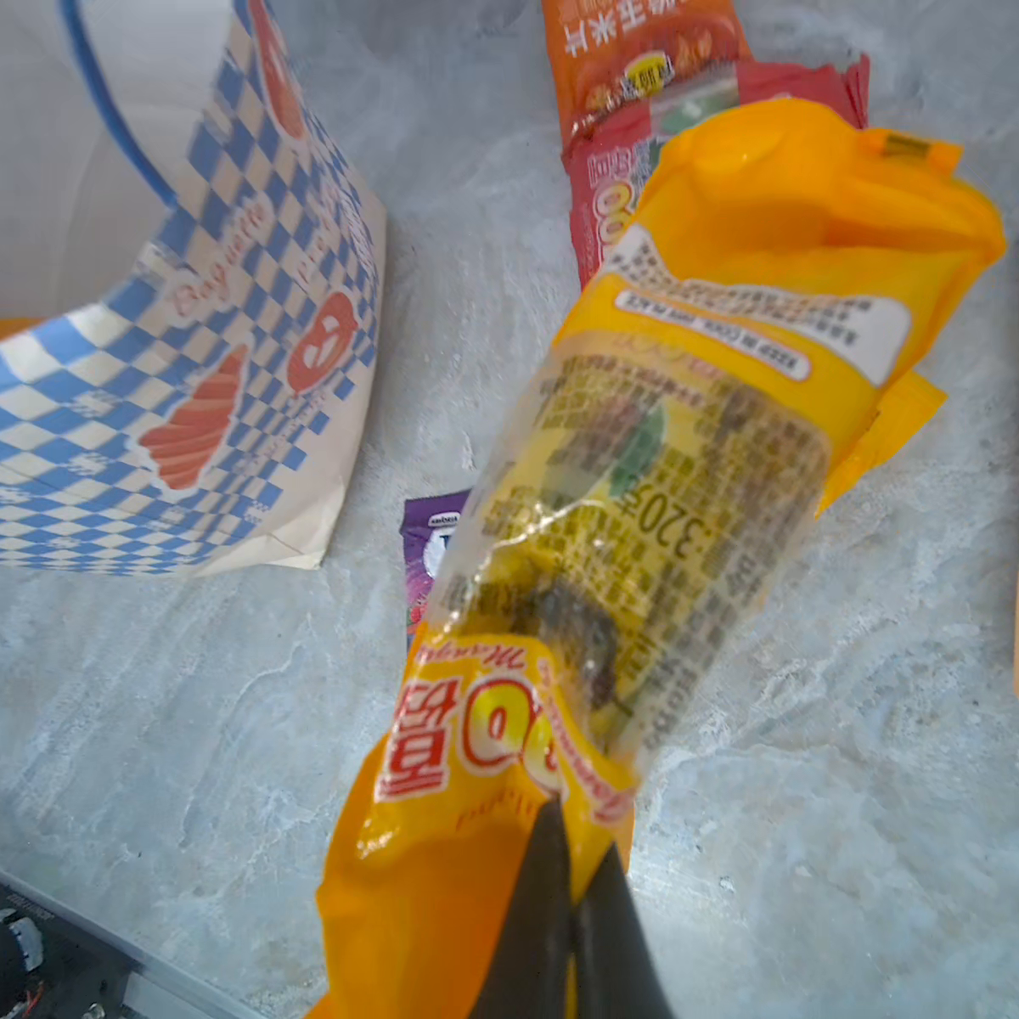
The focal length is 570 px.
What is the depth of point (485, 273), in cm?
40.7
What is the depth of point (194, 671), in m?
0.43
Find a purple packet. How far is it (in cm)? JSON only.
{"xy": [427, 515], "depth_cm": 39.2}
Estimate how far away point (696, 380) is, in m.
0.10
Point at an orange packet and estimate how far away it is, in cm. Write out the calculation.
Location: (625, 47)
Opposite edges: (554, 74), (746, 44)
Size in the image = √((746 − 554)² + (74 − 44)²) = 194 px
Physical size ≈ 12.1 cm
Distance from the camera = focal length × physical size / size in the image = 570 × 12.1 / 194 = 35.6 cm
